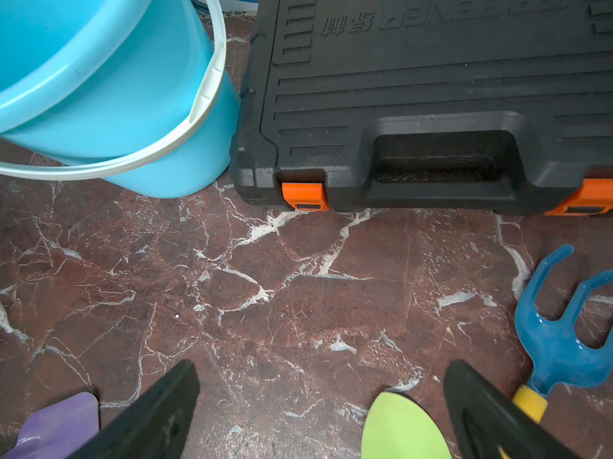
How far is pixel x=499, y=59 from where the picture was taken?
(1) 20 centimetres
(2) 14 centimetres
(1) 20 centimetres

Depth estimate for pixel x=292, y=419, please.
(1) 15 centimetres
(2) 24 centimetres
(2) 24 centimetres

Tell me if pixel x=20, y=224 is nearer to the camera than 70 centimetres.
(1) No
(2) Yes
(2) Yes

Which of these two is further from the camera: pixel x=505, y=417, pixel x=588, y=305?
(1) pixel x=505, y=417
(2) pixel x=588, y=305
(2) pixel x=588, y=305

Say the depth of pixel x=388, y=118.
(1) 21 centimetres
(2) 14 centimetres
(1) 21 centimetres

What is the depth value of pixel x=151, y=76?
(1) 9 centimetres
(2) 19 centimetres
(2) 19 centimetres

